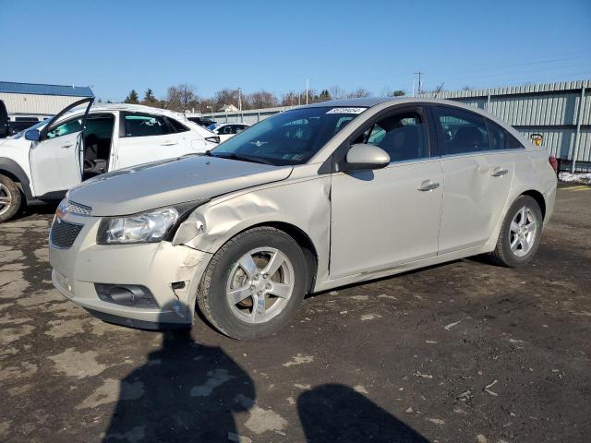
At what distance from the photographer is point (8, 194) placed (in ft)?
23.6

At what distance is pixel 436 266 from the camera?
5.00 m

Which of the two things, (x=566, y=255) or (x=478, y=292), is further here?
(x=566, y=255)

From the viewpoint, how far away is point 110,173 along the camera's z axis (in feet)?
12.6

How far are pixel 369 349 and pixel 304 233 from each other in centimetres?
89

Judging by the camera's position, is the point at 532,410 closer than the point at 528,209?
Yes

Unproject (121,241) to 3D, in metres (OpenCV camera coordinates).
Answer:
(-1.06, 0.12, 2.91)

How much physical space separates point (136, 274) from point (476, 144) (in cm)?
323

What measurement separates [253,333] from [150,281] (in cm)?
81

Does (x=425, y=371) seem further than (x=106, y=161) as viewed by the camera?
No

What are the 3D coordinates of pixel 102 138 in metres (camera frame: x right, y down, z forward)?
(-3.16, -1.35, 7.78)

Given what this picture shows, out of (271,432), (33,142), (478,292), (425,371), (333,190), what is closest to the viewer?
(271,432)

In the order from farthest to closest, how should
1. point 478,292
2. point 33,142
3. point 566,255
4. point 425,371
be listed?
1. point 33,142
2. point 566,255
3. point 478,292
4. point 425,371

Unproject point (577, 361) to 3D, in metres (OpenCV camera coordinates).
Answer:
(1.80, 0.89, 3.04)

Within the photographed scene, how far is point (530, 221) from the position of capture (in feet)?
16.1

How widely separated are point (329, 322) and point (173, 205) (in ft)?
4.84

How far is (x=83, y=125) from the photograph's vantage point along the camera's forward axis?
6.29 metres

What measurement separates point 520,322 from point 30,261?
4.84 meters

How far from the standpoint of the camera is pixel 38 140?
6.94 m

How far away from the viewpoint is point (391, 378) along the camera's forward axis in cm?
280

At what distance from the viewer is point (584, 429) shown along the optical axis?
2350mm

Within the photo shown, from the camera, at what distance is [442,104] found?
4289 millimetres

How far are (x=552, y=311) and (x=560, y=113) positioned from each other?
42.4 ft
